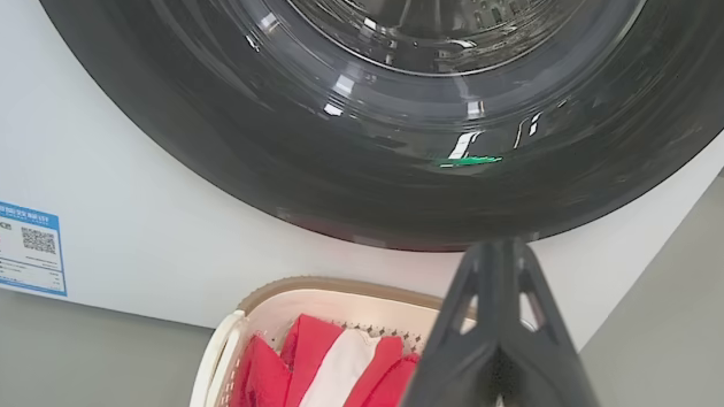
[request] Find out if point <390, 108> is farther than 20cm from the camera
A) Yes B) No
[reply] A
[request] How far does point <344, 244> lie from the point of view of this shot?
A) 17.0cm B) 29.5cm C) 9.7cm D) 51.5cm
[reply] D
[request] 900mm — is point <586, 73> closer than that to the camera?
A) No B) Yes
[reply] B
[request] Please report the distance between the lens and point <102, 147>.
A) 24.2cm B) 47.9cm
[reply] B
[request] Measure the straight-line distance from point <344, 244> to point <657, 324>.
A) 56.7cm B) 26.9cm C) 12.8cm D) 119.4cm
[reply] A
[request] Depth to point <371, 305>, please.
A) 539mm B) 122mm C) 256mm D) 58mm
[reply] A
